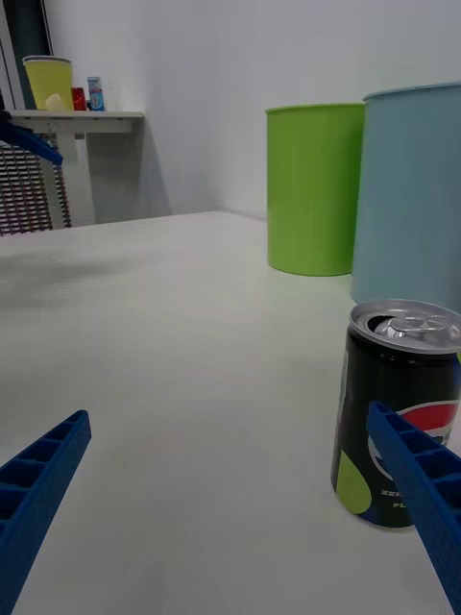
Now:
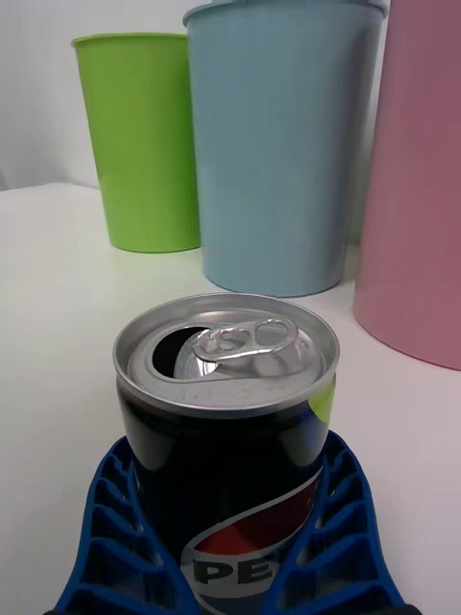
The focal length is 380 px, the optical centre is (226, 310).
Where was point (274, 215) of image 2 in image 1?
[422, 251]
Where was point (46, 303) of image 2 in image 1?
[225, 303]
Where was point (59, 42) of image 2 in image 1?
[237, 100]
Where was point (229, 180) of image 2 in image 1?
[385, 220]
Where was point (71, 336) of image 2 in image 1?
[248, 328]
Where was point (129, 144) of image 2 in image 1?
[299, 186]
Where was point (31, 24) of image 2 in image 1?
[216, 87]
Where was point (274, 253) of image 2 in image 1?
[418, 283]
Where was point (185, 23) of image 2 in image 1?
[365, 100]
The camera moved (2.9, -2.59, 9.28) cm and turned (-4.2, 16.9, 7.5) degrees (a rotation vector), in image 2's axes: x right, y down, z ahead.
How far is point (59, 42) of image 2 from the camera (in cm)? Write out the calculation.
Match in image 1: (237, 100)
Lens distortion: too large to triangulate
Estimated depth: about 75.2 cm
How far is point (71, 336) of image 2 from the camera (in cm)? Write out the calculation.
Match in image 1: (248, 328)
Lens distortion: small
Without the rotation = (248, 328) rotated by (4.2, -16.9, -7.5) degrees = (135, 305)
Shift in x = 135 - 71 = 64 px
Pixels from centre = 135 - 226 = -91 px
Depth = (focal length * move right - pixels from centre * move ahead) / shift = (380 * 2.9 - (-91) * 9.28) / 64 = (1102 - (-844.48)) / 64 = 1946.48 / 64 = 30.4 cm
